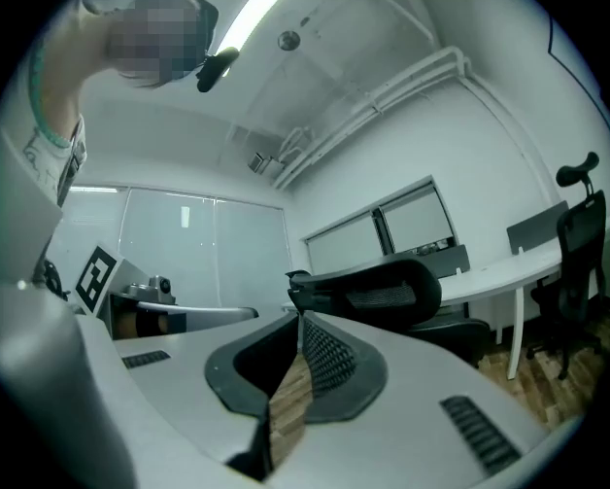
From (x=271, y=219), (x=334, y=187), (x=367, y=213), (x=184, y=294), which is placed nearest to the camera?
(x=184, y=294)

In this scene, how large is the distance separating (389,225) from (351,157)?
1.094m

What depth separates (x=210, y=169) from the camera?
1880mm

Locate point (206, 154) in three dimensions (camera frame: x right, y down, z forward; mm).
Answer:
(-1594, -1455, 1870)

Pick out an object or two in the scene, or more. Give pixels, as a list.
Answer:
- table (523, 259)
- chair (576, 256)

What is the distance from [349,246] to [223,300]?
1.799 meters

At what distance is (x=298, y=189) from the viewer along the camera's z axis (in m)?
2.694

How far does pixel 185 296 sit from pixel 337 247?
6.915ft

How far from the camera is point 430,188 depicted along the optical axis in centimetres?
127.4

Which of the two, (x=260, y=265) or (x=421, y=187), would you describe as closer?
(x=421, y=187)

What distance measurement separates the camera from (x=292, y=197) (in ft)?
9.214

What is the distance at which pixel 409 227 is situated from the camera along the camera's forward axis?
1484 millimetres

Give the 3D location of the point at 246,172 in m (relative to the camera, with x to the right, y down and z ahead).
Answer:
(-1.025, -1.253, 2.297)

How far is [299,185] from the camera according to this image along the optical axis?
8.759 ft

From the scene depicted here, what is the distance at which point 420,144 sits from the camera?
1166 mm

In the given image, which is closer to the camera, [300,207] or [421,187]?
[421,187]

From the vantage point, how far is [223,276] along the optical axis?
167.9 centimetres

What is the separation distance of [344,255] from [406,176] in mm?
1297
